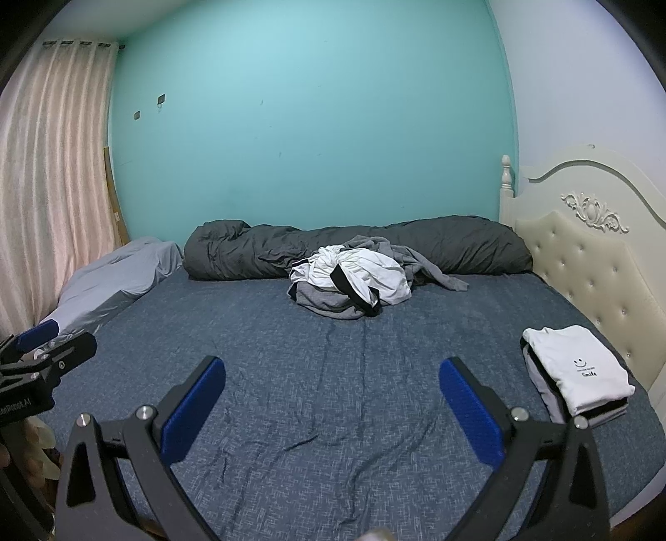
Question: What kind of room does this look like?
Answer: It looks like a bedroom with a large bed against a turquoise wall.

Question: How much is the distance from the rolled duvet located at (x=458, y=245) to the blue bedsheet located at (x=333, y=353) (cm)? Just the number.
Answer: 74.6

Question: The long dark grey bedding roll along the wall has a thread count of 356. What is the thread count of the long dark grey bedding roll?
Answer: 356

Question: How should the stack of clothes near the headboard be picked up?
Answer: Support the stack from underneath and keep it level so the clothes stay neatly folded.

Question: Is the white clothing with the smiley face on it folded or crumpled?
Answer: Folded

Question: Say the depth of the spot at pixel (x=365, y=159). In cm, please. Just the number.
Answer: 125.5

